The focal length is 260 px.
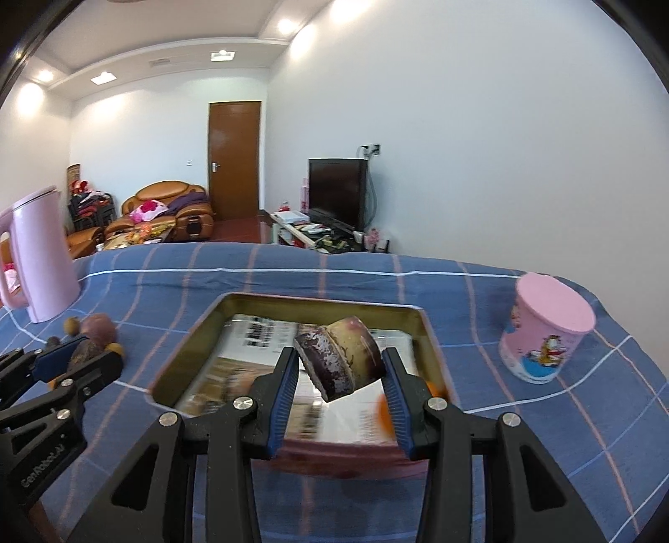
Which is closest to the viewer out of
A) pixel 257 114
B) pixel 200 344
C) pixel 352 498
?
pixel 352 498

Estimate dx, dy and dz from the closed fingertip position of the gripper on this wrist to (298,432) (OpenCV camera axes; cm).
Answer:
(-2.9, 6.8, 3.4)

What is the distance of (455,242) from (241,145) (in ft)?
12.76

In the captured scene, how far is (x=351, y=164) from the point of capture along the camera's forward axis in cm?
146.9

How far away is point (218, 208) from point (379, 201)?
3.29 meters

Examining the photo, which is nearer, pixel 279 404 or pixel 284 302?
pixel 279 404

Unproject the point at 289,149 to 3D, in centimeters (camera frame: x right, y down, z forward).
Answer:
(-57.5, -167.1, 274.3)

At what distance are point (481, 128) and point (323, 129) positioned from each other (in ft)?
5.09

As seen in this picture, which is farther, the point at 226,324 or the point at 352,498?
the point at 226,324

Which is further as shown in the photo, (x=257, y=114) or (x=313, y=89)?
(x=257, y=114)

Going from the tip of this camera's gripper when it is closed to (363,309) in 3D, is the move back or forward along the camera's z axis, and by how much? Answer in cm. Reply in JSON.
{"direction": "forward", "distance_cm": 12.3}

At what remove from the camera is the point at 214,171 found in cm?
351.3

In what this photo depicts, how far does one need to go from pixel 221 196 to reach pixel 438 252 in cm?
375.6

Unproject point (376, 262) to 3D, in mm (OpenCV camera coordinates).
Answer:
(48, -30, 310)

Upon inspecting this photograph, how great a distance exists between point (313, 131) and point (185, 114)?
260.1 centimetres

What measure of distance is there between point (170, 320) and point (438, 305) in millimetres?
324

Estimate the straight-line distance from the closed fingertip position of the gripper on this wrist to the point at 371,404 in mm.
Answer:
89

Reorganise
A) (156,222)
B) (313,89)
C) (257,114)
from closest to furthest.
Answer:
(313,89)
(156,222)
(257,114)

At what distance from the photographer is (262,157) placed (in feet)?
12.53

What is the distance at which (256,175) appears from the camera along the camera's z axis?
153.65 inches

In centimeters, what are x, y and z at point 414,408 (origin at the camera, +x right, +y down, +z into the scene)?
(2.7, 4.2, 7.9)

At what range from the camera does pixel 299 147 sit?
2485mm

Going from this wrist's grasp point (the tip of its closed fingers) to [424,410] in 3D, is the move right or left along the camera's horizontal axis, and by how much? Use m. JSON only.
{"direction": "right", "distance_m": 0.028}

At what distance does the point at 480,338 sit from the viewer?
26.7 cm

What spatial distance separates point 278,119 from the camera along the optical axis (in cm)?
296.4

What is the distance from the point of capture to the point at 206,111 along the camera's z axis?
3.00 metres

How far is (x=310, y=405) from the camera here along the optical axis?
188mm
